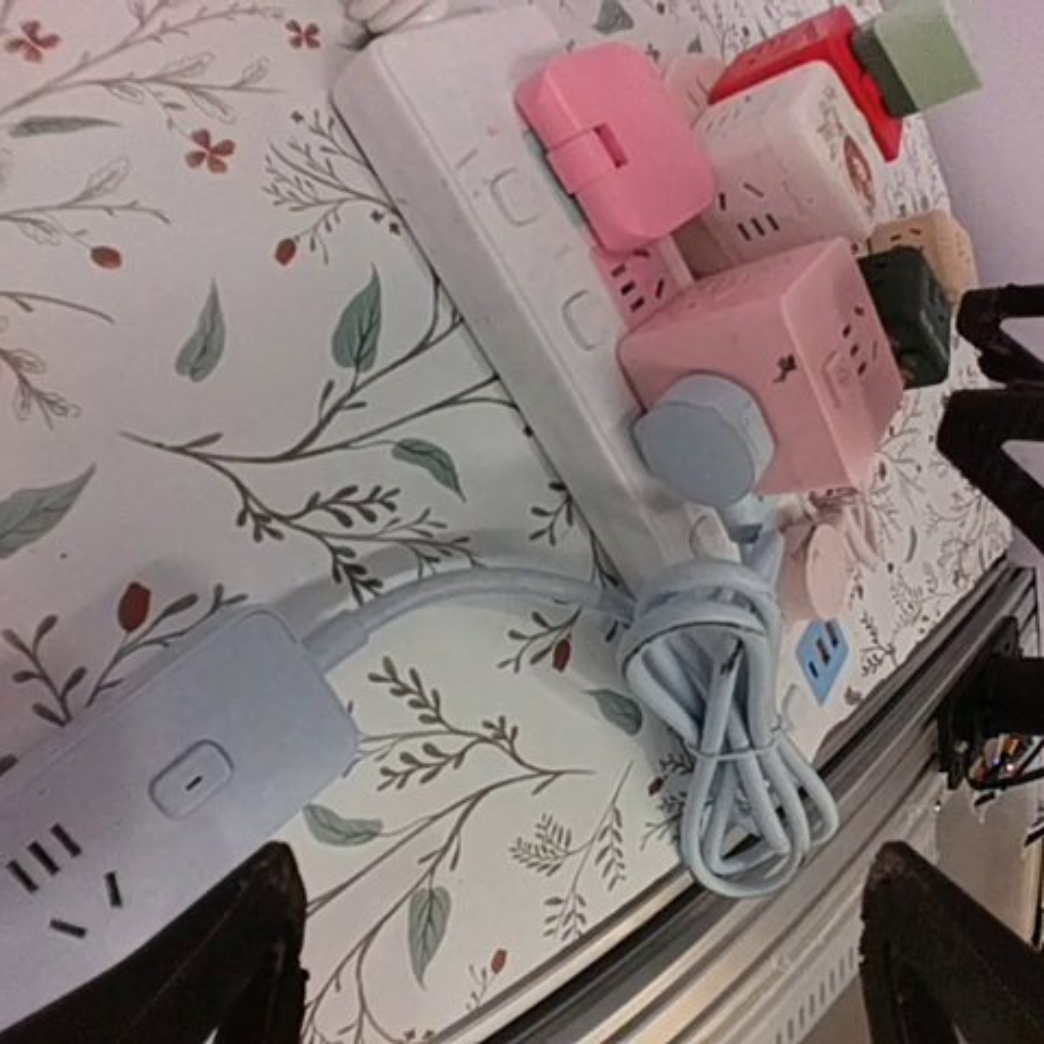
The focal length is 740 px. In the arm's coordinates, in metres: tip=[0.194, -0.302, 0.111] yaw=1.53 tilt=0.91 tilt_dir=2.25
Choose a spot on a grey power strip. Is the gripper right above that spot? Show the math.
Grey power strip: pixel (112, 805)
Spot straight below the gripper: (328, 775)
Gap right in the picture ≈ -0.050 m
Gap up in the picture ≈ -0.003 m
Picture right, in the arm's axes = (cos(yaw), sin(yaw)) = (cos(1.53), sin(1.53)) = (0.041, 0.999)
Picture up, in the arm's axes = (-sin(yaw), cos(yaw)) = (-0.999, 0.041)
Move = gap right * picture right + gap up * picture up = -0.050 * (0.041, 0.999) + (-0.003) * (-0.999, 0.041) = (0.001, -0.050) m
Target = tip + move = (0.194, -0.302) + (0.001, -0.050) = (0.195, -0.352) m
Length of the move = sqrt(0.001^2 + (-0.050)^2) = 0.050 m
Lined up (within 0.02 m)? 0.050 >= 0.02, so no
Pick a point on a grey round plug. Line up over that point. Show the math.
Grey round plug: pixel (699, 442)
Spot straight below the gripper: (328, 775)
Gap right in the picture ≈ 0.090 m
Gap up in the picture ≈ 0.083 m
Picture right, in the arm's axes = (cos(yaw), sin(yaw)) = (cos(1.53), sin(1.53)) = (0.041, 0.999)
Picture up, in the arm's axes = (-sin(yaw), cos(yaw)) = (-0.999, 0.041)
Move = gap right * picture right + gap up * picture up = 0.090 * (0.041, 0.999) + 0.083 * (-0.999, 0.041) = (-0.079, 0.093) m
Target = tip + move = (0.194, -0.302) + (-0.079, 0.093) = (0.115, -0.209) m
Length of the move = sqrt((-0.079)^2 + 0.093^2) = 0.122 m
Lined up already (within 0.02 m)? 0.122 >= 0.02, so no
